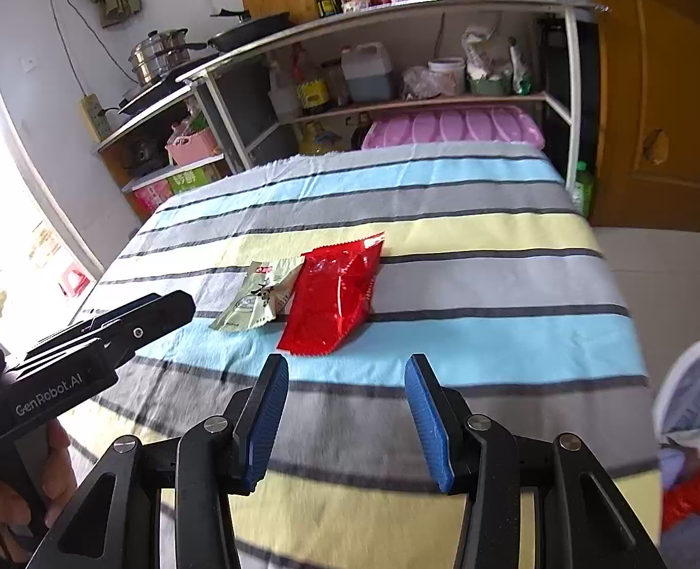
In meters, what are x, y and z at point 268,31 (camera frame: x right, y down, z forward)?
(-0.256, -0.810, 0.752)

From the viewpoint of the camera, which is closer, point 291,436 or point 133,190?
point 291,436

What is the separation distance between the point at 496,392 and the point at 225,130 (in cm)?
102.8

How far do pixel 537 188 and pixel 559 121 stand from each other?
806mm

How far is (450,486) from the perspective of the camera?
0.211 feet

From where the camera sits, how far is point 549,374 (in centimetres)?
14.4

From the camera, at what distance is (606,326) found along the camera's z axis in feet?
0.48

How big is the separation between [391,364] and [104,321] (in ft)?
0.59

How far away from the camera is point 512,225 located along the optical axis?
0.23 m

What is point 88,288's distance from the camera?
1.16 m

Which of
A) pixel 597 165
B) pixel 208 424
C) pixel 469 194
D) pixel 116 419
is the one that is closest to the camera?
pixel 208 424

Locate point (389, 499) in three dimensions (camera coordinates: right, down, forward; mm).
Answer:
(19, 102, 125)

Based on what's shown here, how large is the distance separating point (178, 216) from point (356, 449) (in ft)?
1.35

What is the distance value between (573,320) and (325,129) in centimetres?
121.0

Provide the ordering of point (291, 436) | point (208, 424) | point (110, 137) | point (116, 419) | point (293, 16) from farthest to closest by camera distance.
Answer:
point (110, 137)
point (293, 16)
point (116, 419)
point (291, 436)
point (208, 424)

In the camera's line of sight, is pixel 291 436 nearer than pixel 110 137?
Yes

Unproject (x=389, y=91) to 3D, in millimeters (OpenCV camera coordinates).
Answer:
(138, -657, 937)

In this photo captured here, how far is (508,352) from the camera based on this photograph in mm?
160

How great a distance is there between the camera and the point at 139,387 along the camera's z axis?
211 millimetres

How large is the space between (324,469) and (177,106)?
1.29 metres

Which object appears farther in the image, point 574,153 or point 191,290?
point 574,153

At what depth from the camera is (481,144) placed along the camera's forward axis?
0.33 metres

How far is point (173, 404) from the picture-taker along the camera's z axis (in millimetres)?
192
